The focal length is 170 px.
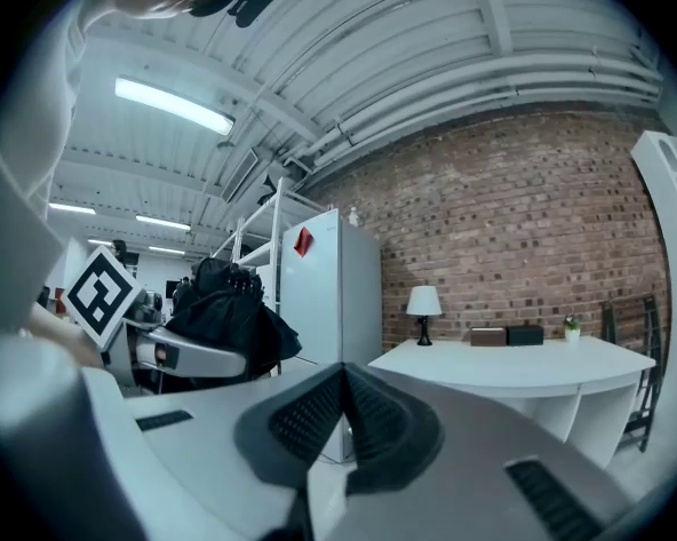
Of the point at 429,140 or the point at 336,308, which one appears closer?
the point at 336,308

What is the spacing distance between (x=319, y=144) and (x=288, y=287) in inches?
55.55

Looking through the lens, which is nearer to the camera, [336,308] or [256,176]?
[336,308]

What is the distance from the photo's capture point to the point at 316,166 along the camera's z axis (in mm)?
1812

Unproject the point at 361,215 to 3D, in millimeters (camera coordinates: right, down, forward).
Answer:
(217, -518, 1575)

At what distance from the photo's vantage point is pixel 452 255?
40.66 inches

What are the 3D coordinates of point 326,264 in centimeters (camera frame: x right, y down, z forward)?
(-6.4, -3.0, 90.9)

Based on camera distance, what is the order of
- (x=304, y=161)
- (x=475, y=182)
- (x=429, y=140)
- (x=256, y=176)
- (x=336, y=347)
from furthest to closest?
(x=256, y=176) > (x=304, y=161) > (x=429, y=140) > (x=475, y=182) > (x=336, y=347)

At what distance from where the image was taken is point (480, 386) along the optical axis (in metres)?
0.422

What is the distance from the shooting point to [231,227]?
248.0cm

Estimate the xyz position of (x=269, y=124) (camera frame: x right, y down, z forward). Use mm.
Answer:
(-796, -1658, 1565)

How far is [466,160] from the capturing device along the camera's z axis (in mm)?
1005

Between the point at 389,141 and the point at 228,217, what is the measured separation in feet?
12.135

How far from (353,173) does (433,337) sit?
68.22 inches

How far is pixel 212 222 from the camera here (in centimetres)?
370.0

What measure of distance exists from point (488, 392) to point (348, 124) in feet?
6.532

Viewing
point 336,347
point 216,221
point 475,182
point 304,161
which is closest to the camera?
point 336,347

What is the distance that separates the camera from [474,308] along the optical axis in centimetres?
89.9

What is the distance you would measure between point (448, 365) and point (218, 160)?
3.244 metres

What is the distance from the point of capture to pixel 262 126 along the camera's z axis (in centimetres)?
158.1

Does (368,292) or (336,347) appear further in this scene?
(368,292)

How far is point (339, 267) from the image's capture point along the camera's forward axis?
87.6 centimetres

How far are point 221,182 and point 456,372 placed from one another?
359.7 centimetres
